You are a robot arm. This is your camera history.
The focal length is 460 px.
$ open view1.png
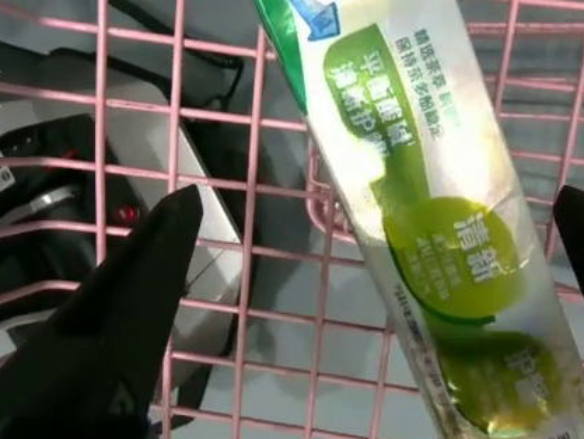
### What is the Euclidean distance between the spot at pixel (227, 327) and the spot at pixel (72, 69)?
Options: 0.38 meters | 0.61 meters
0.38 meters

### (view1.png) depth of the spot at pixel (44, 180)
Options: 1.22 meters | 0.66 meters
0.66 meters

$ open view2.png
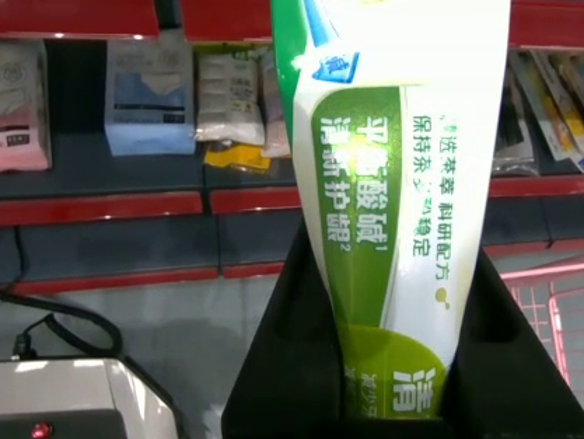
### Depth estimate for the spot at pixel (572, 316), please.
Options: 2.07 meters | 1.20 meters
1.20 meters

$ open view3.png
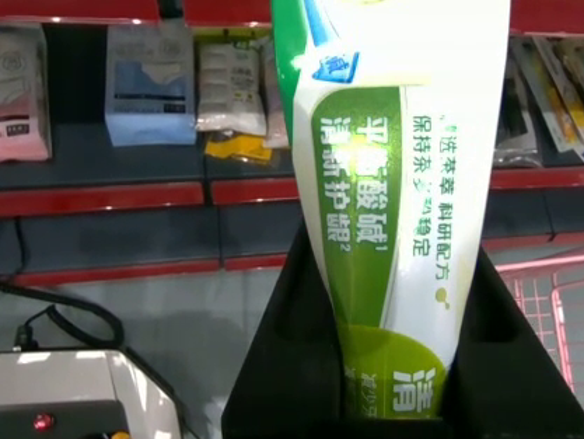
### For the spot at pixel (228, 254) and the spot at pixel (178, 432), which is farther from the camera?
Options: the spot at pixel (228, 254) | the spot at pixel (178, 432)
the spot at pixel (228, 254)

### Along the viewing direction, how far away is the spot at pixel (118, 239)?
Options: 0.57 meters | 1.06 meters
1.06 meters

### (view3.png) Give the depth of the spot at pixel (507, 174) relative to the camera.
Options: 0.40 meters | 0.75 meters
0.75 meters

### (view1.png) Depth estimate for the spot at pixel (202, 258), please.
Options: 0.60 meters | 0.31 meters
0.60 meters

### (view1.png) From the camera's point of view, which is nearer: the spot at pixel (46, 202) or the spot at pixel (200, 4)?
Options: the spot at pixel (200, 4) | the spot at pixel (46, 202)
the spot at pixel (46, 202)

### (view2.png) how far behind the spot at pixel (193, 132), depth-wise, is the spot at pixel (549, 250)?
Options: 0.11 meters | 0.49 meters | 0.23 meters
0.49 meters

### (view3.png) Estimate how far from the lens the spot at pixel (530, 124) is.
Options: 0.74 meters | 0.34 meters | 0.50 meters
0.74 meters

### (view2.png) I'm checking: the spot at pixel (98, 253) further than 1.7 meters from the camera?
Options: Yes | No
No

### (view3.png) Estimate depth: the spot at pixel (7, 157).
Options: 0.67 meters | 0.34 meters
0.67 meters

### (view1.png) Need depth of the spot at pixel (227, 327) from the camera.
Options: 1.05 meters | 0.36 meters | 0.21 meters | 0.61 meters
0.61 meters

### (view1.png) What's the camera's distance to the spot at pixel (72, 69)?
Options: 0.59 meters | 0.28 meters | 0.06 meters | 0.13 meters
0.59 meters

